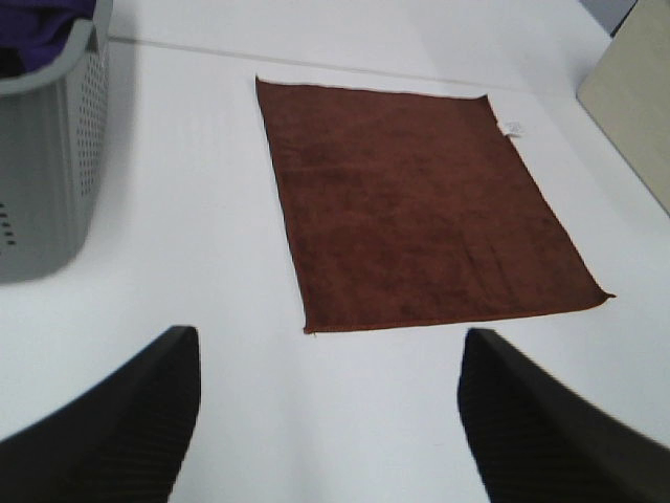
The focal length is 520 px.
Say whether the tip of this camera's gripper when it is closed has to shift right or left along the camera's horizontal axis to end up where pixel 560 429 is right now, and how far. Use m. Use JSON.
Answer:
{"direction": "right", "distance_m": 0.034}

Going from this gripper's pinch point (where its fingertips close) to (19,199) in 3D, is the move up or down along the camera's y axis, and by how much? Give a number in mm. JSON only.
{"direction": "up", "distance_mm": 49}

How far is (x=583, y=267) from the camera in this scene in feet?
1.873

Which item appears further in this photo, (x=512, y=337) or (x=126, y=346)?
(x=512, y=337)

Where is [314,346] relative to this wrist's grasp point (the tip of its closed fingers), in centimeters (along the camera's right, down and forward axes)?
(-1.5, 6.4, 29.9)

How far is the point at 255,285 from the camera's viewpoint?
17.29 inches

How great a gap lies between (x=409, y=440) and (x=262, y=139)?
0.328 m

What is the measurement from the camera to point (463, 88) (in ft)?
2.399

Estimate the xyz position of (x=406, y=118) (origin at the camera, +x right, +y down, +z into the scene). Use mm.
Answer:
(92, -137, 647)

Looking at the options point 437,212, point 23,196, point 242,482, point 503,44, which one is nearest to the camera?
point 23,196

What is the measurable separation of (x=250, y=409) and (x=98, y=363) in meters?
0.111

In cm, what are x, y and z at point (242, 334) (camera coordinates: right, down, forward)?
(-7.1, 8.4, 40.7)

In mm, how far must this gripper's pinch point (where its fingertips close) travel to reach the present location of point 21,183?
258

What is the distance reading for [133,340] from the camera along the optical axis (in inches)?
14.99

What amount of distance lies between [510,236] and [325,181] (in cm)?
21.3

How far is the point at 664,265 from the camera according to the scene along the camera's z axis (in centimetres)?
61.5

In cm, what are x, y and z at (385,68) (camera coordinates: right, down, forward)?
(7.2, -21.7, 70.5)

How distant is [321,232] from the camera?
49.5 centimetres

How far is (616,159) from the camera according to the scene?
28.72 inches

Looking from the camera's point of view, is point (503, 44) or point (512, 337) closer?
point (512, 337)

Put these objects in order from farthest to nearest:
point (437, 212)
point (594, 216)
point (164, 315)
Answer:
point (594, 216)
point (437, 212)
point (164, 315)

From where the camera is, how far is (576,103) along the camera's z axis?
2.616ft

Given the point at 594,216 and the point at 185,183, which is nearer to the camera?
the point at 185,183

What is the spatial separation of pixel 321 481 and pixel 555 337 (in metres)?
0.270

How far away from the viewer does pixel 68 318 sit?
1.237 feet

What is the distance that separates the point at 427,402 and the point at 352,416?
67 mm

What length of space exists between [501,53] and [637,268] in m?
0.403
